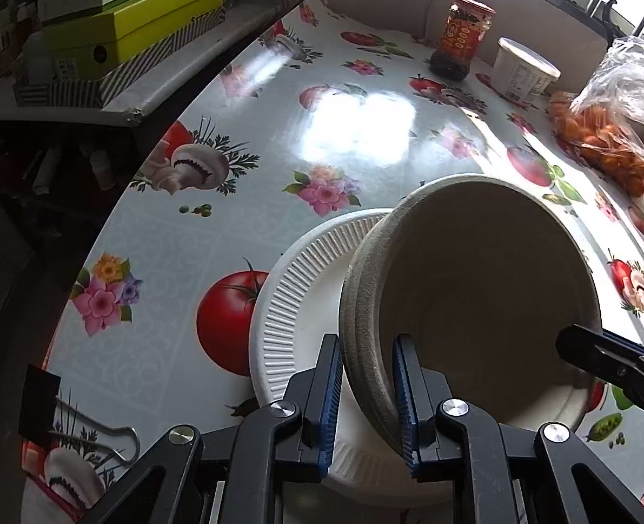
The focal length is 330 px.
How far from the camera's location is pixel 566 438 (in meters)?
0.055

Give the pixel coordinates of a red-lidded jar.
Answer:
(461,38)

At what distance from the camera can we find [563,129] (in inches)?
15.47

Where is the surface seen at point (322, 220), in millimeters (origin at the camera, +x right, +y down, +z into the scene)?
(0, -31, 242)

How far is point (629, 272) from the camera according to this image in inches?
10.52

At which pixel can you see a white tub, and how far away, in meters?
(523, 70), 0.388 meters

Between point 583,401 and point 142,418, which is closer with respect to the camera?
point 583,401

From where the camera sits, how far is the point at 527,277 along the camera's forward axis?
153mm

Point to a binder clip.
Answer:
(41,405)

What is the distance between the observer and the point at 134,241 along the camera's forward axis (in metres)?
0.210

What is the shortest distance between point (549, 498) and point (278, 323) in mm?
147

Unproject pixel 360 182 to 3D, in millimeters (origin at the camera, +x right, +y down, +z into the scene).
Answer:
(31, -66, 269)

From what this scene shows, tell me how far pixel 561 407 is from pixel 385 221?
0.401 ft

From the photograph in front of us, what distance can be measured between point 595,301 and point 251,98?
13.66 inches

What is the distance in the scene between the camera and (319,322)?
0.602 feet

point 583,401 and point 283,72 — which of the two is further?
point 283,72

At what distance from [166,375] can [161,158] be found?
17.1 cm

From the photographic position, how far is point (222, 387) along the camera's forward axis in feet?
0.560

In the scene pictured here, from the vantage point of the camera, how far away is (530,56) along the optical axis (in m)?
0.388

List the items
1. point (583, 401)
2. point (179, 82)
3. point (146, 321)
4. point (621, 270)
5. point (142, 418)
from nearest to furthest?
1. point (583, 401)
2. point (142, 418)
3. point (146, 321)
4. point (621, 270)
5. point (179, 82)
